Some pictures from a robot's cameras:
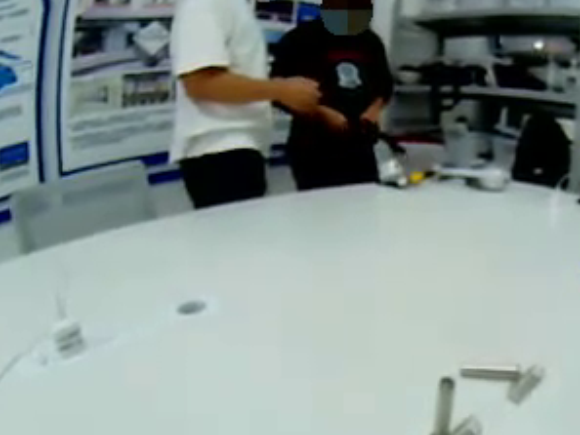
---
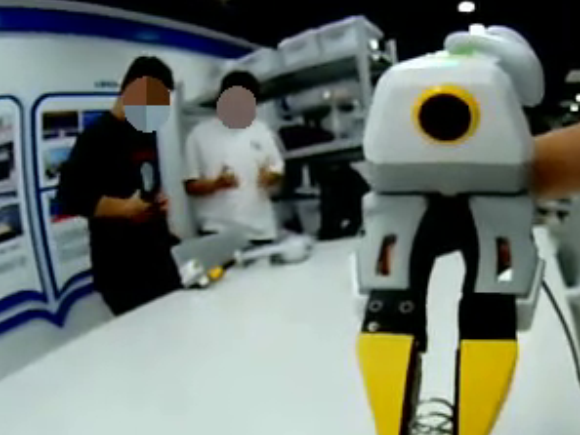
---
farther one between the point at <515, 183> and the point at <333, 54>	point at <333, 54>
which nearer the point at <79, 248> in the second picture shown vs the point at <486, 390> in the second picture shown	point at <486, 390> in the second picture shown
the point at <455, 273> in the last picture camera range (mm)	927
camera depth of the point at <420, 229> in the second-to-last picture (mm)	853
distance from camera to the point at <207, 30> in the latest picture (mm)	3274
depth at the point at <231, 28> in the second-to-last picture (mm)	1184
